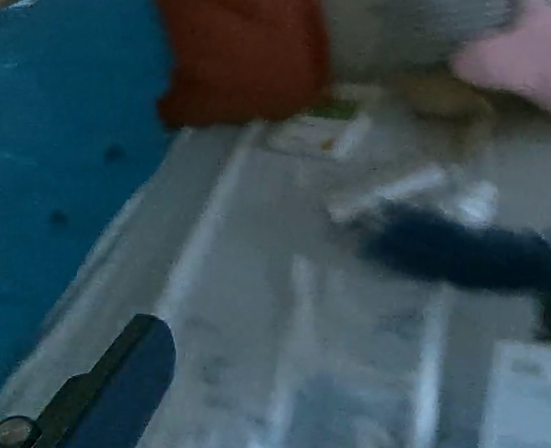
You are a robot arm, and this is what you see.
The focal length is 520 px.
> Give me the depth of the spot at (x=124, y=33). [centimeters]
~58.8 centimeters
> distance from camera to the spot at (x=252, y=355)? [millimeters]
~447 millimeters
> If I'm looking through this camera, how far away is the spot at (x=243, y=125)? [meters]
~0.766 meters
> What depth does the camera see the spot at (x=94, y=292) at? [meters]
~0.581 meters
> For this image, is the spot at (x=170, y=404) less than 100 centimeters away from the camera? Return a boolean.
True
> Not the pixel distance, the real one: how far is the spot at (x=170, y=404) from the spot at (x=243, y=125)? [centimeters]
~45.4 centimeters
